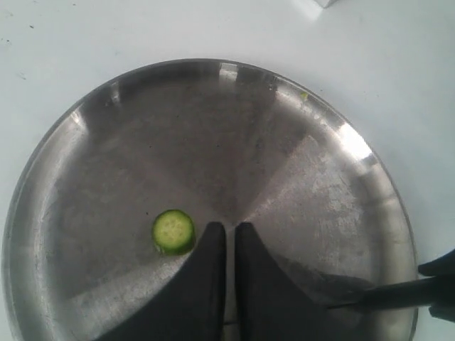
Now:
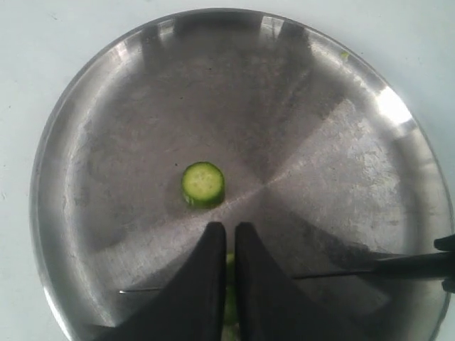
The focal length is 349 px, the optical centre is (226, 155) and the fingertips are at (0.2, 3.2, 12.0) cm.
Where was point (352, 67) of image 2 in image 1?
[312, 106]
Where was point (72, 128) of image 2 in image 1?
[43, 188]
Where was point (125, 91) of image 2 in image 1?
[94, 146]
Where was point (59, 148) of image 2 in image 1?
[29, 208]
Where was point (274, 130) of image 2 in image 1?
[241, 171]
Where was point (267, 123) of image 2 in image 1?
[235, 165]
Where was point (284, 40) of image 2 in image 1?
[247, 84]
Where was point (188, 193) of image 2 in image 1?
[158, 242]
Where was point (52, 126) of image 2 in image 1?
[22, 187]
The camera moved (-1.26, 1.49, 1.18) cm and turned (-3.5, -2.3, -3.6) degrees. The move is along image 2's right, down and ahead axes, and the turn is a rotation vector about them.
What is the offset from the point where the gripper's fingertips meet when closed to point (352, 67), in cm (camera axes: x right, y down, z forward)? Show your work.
Same point in image 1: (312, 106)
Lens distortion: small
With the camera's turn undone = (312, 106) rotated by (3.5, 2.3, 3.6) degrees = (332, 89)
Shift in y = 89 − 67 = 22 px
Pixels from centre = 89 − 155 = -66 px
Depth = (focal length × move down − pixels from centre × move ahead) ÷ shift = (349 × 1.49 − (-66) × 1.18) ÷ 22 = (520.01 − (-77.88)) ÷ 22 = 597.89 ÷ 22 = 27.2 cm
Right of the camera ≈ 9.7 cm
Down from the camera ≈ -6.7 cm
From the fingertips = (right, down, depth) − fingertips = (9.7, -6.7, 27.2) − (0.2, 3.2, 12.0) = (9.5, -9.9, 15.2) cm
Between the fingers? no
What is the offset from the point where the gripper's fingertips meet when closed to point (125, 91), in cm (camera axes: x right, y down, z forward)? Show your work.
Same point in image 1: (94, 146)
Lens distortion: small
With the camera's turn undone = (94, 146) rotated by (3.5, 2.3, 3.6) degrees = (111, 117)
Shift in y = 117 − 91 = 26 px
Pixels from centre = 117 − 155 = -38 px
Depth = (focal length × move down − pixels from centre × move ahead) ÷ shift = (349 × 1.49 − (-38) × 1.18) ÷ 26 = (520.01 − (-44.84)) ÷ 26 = 564.85 ÷ 26 = 21.7 cm
Right of the camera = (x − centre x) × depth ÷ focal length = (125 − 226) × 21.7 ÷ 349 = -6.3 cm
Down from the camera = (y − centre y) × depth ÷ focal length = (91 − 155) × 21.7 ÷ 349 = -4.0 cm
From the fingertips = (right, down, depth) − fingertips = (-6.3, -4.0, 21.7) − (0.2, 3.2, 12.0) = (-6.5, -7.2, 9.7) cm
Between the fingers? no
